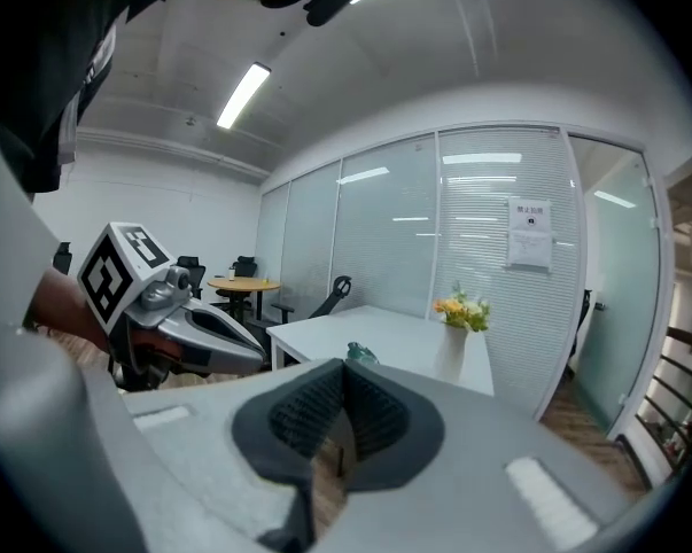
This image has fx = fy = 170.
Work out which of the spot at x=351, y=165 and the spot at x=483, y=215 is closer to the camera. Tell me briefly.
The spot at x=483, y=215 sits closer.
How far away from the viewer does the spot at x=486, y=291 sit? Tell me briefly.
Its depth is about 103 cm.
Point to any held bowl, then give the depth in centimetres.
I'd need a view that shows the held bowl, and this one doesn't.
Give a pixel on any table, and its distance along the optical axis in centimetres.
x=378, y=332, 98 cm
